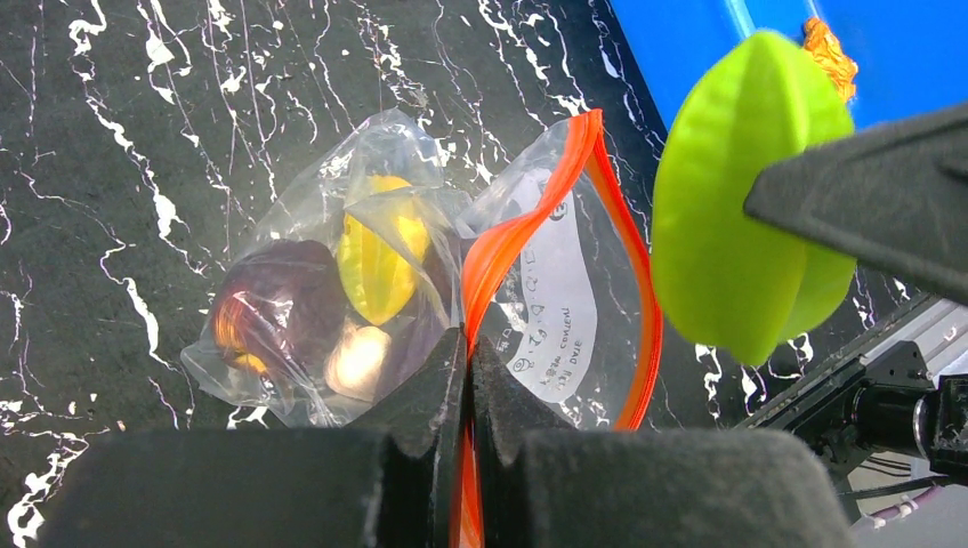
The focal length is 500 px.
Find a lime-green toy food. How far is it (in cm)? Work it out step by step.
Location: (751, 284)
Edges: (753, 34), (753, 364)
Span in the image = 364 - 34 = 330 px
Physical span ~ 9.5 cm
Depth = focal length * physical span / span in the image = 500 * 9.5 / 330 = 14.4 cm
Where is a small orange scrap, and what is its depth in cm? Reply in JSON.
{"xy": [821, 45], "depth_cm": 48.5}
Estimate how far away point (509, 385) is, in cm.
9.9
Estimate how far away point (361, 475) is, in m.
0.04
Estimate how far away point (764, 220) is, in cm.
11.5
